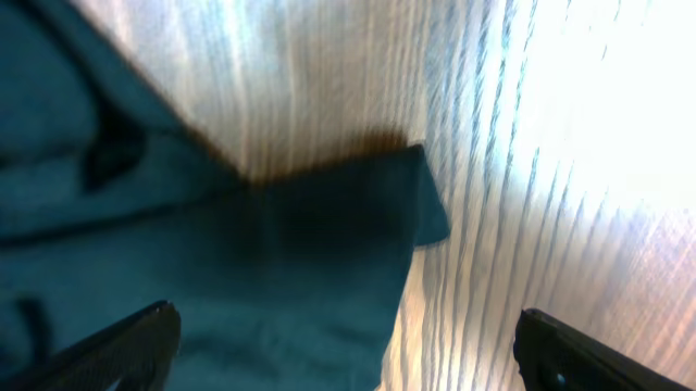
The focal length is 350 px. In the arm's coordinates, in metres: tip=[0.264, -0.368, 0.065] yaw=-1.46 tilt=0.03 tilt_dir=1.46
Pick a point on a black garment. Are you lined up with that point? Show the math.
Black garment: at (138, 226)
Going straight down, the gripper lands at: (352, 208)
Offset right in the image ≈ -0.100 m
Offset up in the image ≈ -0.013 m
Image right, in the arm's axes = (cos(yaw), sin(yaw)) = (cos(-1.46), sin(-1.46)) = (0.111, -0.994)
Image up, in the arm's axes = (-sin(yaw), cos(yaw)) = (0.994, 0.111)
Move = offset right * image right + offset up * image up = -0.100 * (0.111, -0.994) + (-0.013) * (0.994, 0.111) = (-0.024, 0.098) m
Goal = tip + move = (0.264, -0.368) + (-0.024, 0.098) = (0.240, -0.270) m
Length of the move = sqrt((-0.024)^2 + 0.098^2) = 0.101 m
Lined up (within 0.02 m)? 0.101 >= 0.02, so no
